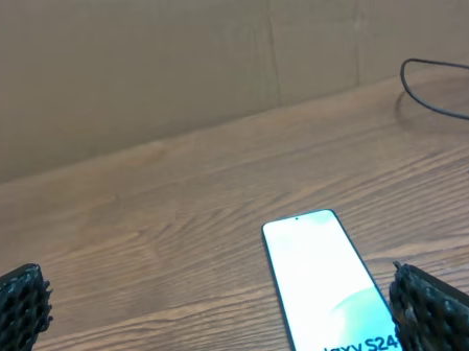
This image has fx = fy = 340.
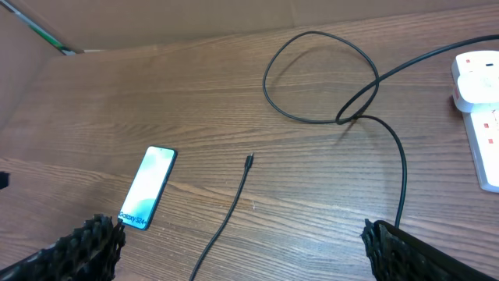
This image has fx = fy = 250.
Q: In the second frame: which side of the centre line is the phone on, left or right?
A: left
